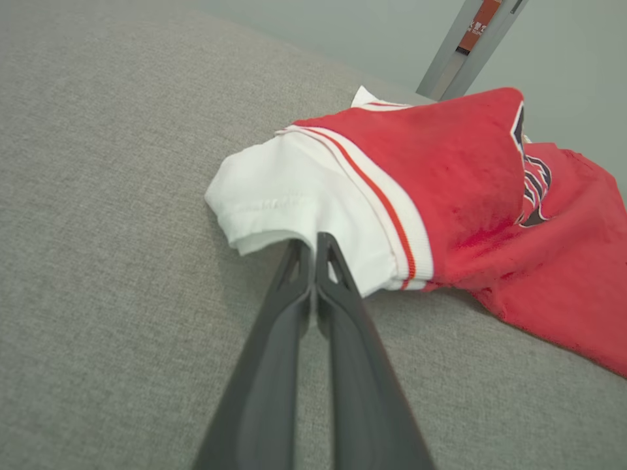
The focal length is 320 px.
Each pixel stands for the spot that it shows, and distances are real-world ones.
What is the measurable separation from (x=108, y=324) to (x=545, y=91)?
83.6cm

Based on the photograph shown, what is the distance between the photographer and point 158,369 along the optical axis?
12.9 cm

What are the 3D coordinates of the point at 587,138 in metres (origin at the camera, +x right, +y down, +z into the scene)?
(0.619, -0.217, 0.703)

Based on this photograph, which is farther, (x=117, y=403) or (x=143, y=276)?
(x=143, y=276)

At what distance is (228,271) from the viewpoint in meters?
0.16

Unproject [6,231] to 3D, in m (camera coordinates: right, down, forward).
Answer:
(-0.142, -0.001, 0.137)

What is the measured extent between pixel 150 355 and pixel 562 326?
0.23 meters

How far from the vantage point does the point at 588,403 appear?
0.18 meters

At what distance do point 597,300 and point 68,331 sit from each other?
1.028ft

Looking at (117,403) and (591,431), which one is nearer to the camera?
(117,403)

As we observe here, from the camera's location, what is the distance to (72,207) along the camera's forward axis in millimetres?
152

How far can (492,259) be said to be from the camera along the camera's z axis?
179mm

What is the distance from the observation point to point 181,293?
14.6cm

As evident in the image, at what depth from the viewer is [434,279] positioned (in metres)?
0.15

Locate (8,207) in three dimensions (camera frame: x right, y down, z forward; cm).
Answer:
(-14.7, -1.3, 14.3)

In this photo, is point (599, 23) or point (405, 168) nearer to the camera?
point (405, 168)

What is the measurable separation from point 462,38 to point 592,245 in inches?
20.86

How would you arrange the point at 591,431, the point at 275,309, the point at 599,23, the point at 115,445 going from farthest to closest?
the point at 599,23 > the point at 591,431 > the point at 115,445 > the point at 275,309

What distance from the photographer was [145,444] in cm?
11.6

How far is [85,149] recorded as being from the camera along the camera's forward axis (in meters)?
0.17

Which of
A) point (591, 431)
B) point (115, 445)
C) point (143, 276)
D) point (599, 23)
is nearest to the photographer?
point (115, 445)

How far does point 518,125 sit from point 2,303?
9.96 inches

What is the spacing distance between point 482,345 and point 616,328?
11.5 centimetres
